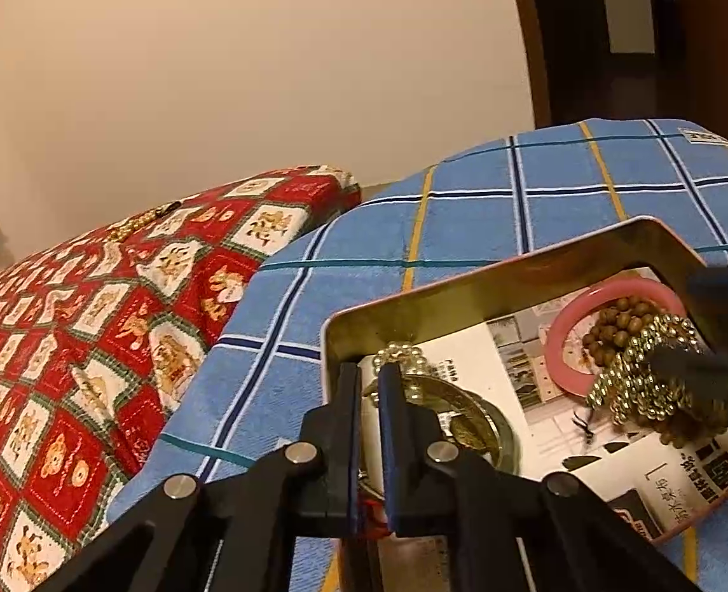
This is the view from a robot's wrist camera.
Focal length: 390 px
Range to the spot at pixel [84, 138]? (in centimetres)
Roughly 135.4 centimetres.

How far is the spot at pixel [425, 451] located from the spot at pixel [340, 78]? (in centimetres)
Around 129.6 centimetres, point to point.

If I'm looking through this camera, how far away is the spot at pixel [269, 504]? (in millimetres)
63 millimetres, roughly.

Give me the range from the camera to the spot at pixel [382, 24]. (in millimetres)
993 millimetres from the camera.

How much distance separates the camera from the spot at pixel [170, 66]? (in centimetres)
Depth: 112.7 centimetres.

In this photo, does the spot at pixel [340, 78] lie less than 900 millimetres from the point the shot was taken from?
nope

